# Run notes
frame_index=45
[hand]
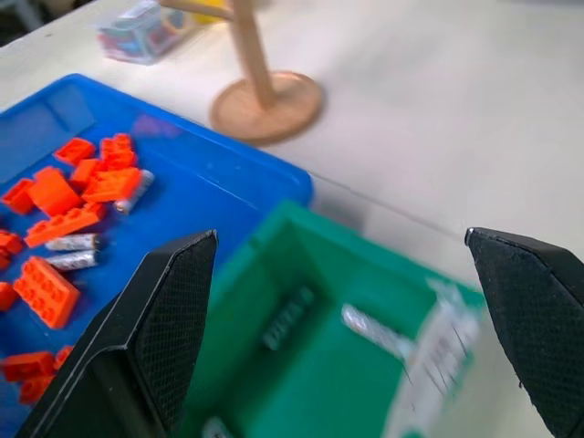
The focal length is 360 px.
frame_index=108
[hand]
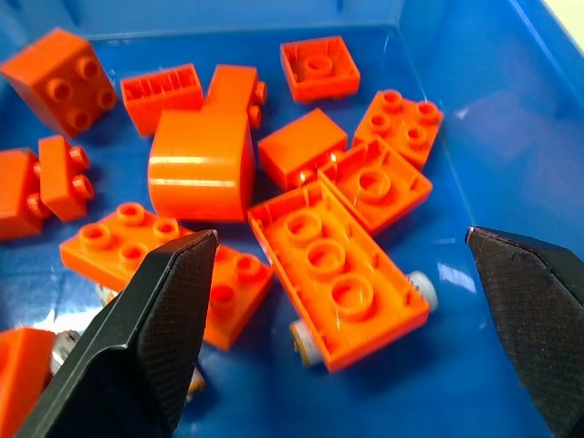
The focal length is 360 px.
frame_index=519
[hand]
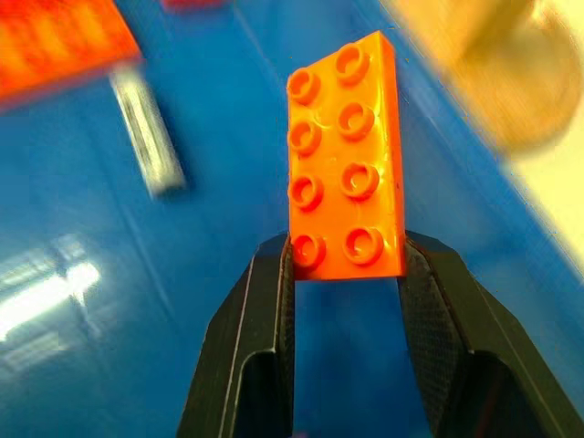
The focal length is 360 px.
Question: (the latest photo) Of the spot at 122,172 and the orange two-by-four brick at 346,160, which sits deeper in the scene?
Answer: spot at 122,172

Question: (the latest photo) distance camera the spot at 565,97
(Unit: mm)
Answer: 200

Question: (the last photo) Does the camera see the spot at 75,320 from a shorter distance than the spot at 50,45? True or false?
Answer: true

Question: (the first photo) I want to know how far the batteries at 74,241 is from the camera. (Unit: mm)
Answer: 305

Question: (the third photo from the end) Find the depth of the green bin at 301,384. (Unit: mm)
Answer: 212

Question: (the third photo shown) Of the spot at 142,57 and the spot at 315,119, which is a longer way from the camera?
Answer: spot at 142,57

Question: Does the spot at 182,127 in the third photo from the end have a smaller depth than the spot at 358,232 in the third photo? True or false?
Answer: false

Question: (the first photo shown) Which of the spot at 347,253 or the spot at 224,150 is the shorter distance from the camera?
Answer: spot at 347,253

